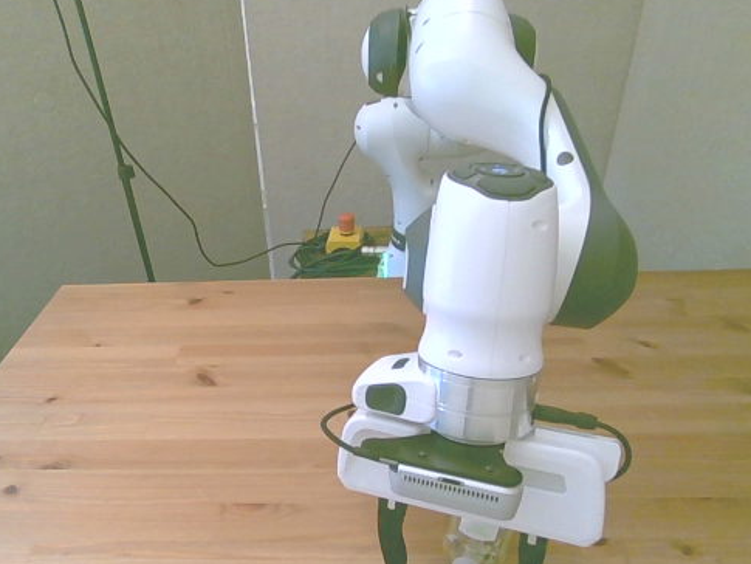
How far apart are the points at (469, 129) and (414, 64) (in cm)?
8.3
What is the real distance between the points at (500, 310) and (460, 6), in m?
0.368
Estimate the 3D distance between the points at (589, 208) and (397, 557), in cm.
31.9
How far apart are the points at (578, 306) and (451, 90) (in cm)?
24.4
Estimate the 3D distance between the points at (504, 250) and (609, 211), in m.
0.158
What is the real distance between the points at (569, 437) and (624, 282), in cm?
13.0
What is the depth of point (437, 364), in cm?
41.0
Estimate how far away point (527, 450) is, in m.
0.422
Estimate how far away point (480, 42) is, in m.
0.568
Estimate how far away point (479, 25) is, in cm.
57.8
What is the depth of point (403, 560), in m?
0.501
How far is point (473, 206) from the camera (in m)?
0.374
